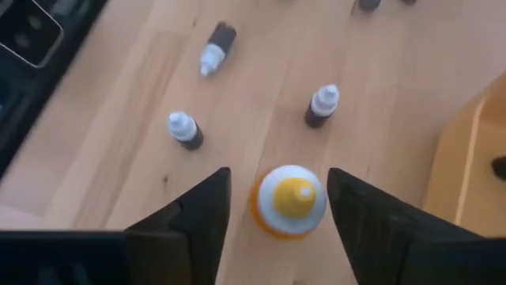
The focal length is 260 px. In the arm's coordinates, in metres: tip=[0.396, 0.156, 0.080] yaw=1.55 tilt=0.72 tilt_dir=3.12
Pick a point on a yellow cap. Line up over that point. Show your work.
Yellow cap: pixel (292, 197)
Spot straight below the gripper: (278, 187)
Offset right in the picture ≈ 0.003 m
Offset up in the picture ≈ -0.006 m
Picture right, in the arm's axes = (cos(yaw), sin(yaw)) = (cos(1.55), sin(1.55)) = (0.021, 1.000)
Picture up, in the arm's axes = (-sin(yaw), cos(yaw)) = (-1.000, 0.021)
Move = offset right × picture right + offset up × picture up = 0.003 × (0.021, 1.000) + (-0.006) × (-1.000, 0.021) = (0.006, 0.003) m
New position = tip + move = (0.396, 0.156) + (0.006, 0.003) = (0.402, 0.159) m
Length of the move = √(0.006² + 0.003²) = 0.007 m
Lined up to begin with (within 0.02 m)? 0.007 < 0.02, so yes
